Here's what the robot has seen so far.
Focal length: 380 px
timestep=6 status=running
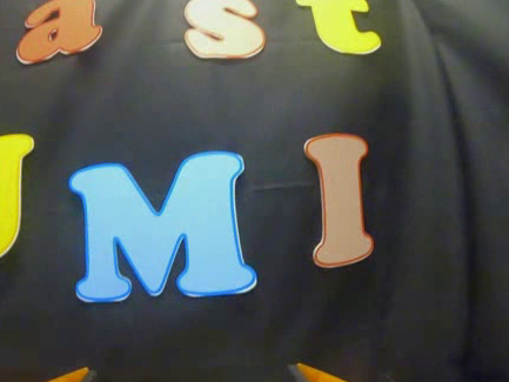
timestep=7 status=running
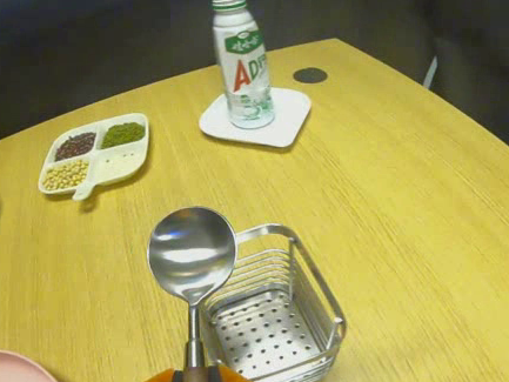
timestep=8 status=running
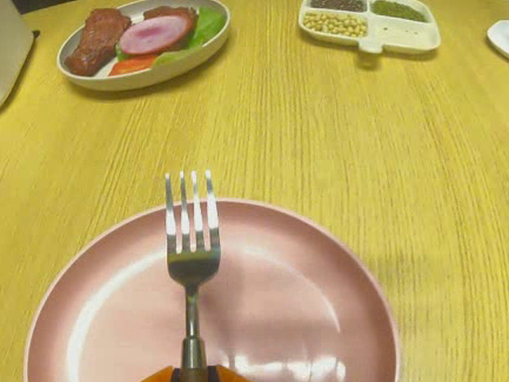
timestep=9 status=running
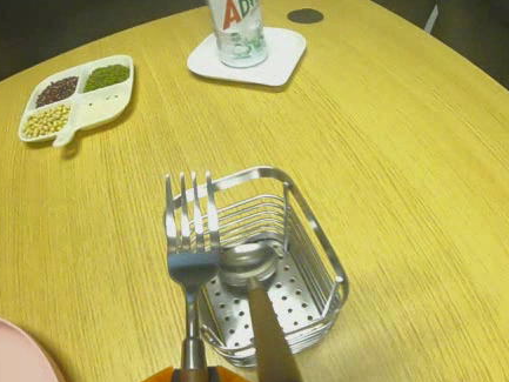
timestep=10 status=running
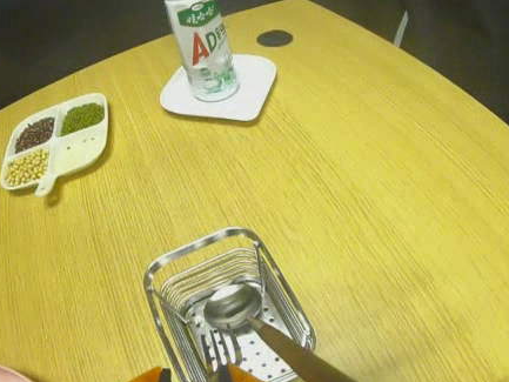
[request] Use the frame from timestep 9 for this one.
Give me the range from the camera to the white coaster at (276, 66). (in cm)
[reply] 43
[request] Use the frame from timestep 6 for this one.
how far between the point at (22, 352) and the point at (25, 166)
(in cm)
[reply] 45
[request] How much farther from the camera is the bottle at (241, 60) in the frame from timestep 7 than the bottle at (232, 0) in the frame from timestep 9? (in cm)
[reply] 6
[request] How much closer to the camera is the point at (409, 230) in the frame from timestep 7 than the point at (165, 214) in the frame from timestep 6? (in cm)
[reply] 40
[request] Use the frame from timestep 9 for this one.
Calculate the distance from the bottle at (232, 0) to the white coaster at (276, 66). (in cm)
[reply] 10
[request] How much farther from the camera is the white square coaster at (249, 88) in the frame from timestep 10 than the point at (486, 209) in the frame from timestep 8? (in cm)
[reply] 22
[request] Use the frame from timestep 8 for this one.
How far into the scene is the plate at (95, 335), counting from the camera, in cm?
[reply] 20
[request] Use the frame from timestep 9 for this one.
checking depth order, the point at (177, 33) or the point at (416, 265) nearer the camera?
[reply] point at (416, 265)
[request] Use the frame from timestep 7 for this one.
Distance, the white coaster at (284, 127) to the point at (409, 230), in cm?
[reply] 22
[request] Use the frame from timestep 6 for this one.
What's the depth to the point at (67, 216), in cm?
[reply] 69
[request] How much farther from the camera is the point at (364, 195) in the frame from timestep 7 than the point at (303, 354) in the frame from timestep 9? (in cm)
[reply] 14
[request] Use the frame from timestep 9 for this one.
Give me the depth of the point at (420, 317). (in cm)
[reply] 23
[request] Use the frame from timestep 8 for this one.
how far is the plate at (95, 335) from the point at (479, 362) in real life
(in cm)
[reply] 23
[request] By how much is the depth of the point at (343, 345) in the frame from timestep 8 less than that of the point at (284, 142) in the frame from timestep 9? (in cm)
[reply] 17
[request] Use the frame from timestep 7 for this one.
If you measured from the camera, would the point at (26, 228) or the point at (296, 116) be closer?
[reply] point at (26, 228)
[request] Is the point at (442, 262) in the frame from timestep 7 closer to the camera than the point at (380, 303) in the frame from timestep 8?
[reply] no
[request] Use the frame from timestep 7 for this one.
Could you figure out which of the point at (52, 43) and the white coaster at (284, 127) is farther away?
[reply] point at (52, 43)
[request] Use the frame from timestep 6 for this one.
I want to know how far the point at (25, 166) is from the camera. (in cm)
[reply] 68
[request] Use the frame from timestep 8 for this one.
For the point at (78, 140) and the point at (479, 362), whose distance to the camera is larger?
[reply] point at (78, 140)
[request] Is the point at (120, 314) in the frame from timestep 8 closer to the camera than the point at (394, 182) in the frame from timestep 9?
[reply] yes
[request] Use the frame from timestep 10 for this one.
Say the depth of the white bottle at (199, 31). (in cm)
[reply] 38
